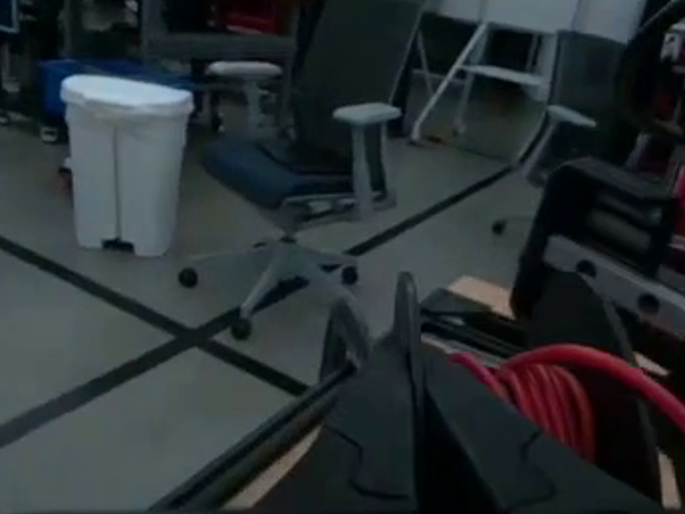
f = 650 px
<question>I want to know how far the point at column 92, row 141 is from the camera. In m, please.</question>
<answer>2.34 m</answer>
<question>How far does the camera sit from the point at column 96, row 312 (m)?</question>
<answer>2.07 m</answer>
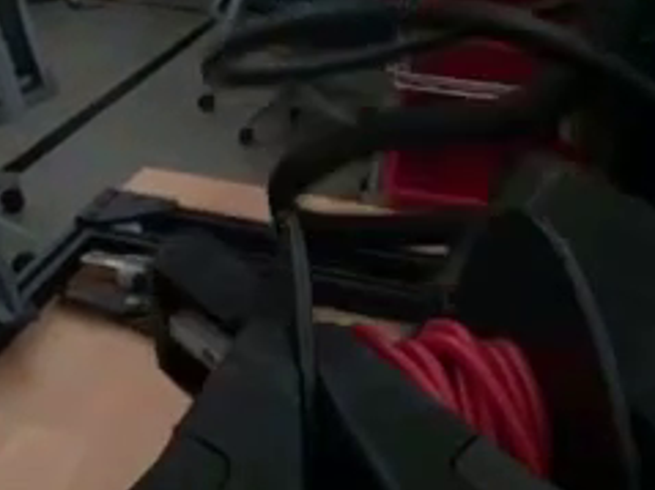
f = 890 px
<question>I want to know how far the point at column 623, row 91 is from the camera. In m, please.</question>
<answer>0.19 m</answer>
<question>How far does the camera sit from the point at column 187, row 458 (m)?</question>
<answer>0.07 m</answer>
